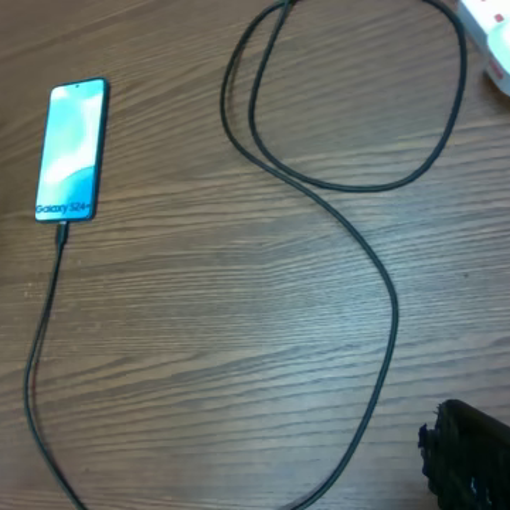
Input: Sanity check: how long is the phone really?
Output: 15.6 centimetres
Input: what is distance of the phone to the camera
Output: 50.0 centimetres
